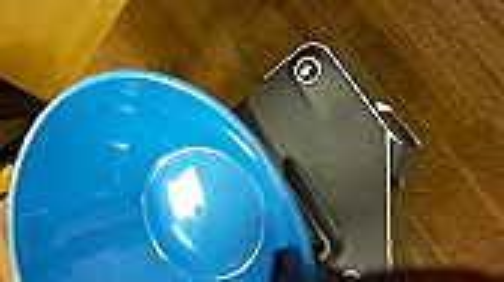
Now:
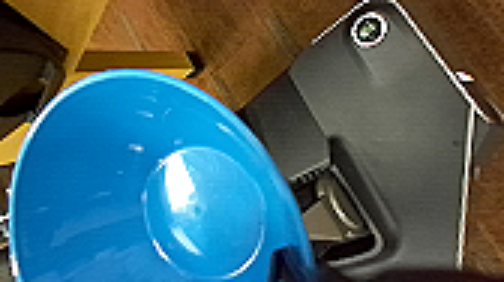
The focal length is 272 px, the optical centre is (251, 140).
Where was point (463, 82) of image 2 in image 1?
[381, 112]
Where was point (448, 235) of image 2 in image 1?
[379, 236]
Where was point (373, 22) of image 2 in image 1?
[310, 64]
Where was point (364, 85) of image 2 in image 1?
[308, 115]
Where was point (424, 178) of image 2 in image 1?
[358, 191]
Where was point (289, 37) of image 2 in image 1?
[249, 65]
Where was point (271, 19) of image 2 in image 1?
[232, 49]
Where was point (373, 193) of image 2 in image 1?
[320, 205]
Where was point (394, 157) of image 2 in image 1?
[335, 174]
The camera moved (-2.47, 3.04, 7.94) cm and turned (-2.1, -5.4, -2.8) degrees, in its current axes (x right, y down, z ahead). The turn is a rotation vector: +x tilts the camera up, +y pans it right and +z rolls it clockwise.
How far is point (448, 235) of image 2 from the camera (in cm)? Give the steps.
Match in image 1: (379, 236)
Lens distortion: small
Without the rotation = (379, 236) rotated by (2.1, 5.4, 2.8) degrees = (405, 236)
Parallax in x = 405 − 448 = -43 px
Pixels from centre = 405 − 251 = 154 px
Depth = (focal length × move right − pixels from centre × move ahead) ÷ parallax = (272 × (-2.47) − 154 × 7.94) ÷ (-43) = (-671.84 − 1222.76) ÷ (-43) = -1894.6 ÷ (-43) = 44.1 cm
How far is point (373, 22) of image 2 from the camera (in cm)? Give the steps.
Match in image 1: (310, 64)
Lens distortion: small
Without the rotation = (310, 64) rotated by (2.1, 5.4, 2.8) degrees = (342, 55)
Parallax in y = 55 − 22 = 33 px
Pixels from centre = 55 − 140 = -85 px
Depth = (focal length × move down − pixels from centre × move ahead) ÷ parallax = (272 × 3.04 − (-85) × 7.94) ÷ 33 = (826.88 − (-674.9)) ÷ 33 = 1501.78 ÷ 33 = 45.5 cm
